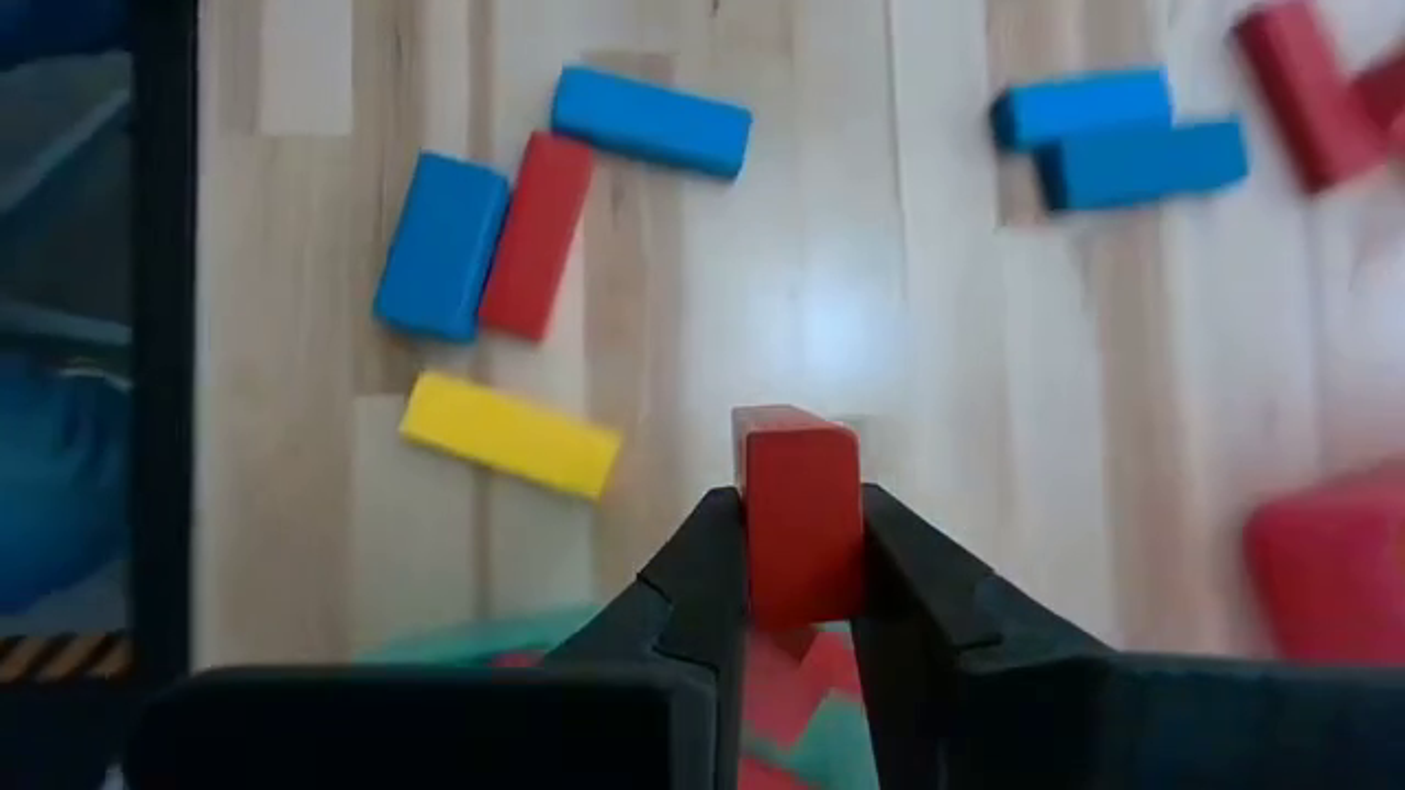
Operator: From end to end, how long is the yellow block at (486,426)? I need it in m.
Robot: around 0.074 m
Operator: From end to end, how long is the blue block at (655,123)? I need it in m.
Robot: around 0.074 m
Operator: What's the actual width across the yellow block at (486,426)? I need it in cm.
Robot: around 2.5 cm
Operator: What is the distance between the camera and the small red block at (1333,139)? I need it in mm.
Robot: around 319 mm
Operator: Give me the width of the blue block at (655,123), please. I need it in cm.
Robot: around 2.9 cm
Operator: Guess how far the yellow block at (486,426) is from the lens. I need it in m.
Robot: around 0.257 m
